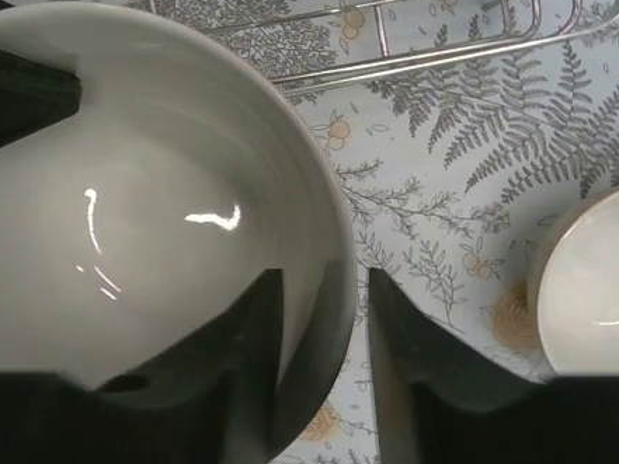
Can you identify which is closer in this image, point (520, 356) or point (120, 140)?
point (120, 140)

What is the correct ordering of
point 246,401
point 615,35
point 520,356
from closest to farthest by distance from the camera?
point 246,401 → point 615,35 → point 520,356

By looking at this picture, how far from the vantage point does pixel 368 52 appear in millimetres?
293

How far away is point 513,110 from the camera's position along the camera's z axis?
0.296 meters

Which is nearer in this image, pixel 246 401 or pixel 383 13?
pixel 246 401

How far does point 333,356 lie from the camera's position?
123 millimetres

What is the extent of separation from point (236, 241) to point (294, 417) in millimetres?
58

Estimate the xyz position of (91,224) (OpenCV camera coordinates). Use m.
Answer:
(-0.064, -0.002, 0.165)

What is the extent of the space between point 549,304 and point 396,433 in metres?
0.262

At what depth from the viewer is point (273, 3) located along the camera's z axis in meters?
0.290

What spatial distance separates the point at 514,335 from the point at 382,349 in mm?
249

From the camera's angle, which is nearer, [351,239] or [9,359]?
[351,239]

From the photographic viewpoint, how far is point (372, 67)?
11.58 inches

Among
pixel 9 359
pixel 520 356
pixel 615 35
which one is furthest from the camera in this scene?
pixel 520 356

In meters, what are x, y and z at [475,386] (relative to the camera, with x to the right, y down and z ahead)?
(0.022, 0.020, 0.072)

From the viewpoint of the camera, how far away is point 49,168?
0.154 meters

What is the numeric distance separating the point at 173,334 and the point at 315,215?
0.219ft

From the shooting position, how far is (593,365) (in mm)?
299

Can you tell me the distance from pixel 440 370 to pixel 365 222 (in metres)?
0.231

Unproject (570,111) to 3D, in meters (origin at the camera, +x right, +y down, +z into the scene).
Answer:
(0.144, -0.066, 0.295)

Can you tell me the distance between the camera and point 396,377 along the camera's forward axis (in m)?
0.080

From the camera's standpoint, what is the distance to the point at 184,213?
0.167 metres

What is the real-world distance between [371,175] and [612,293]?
15.6 centimetres
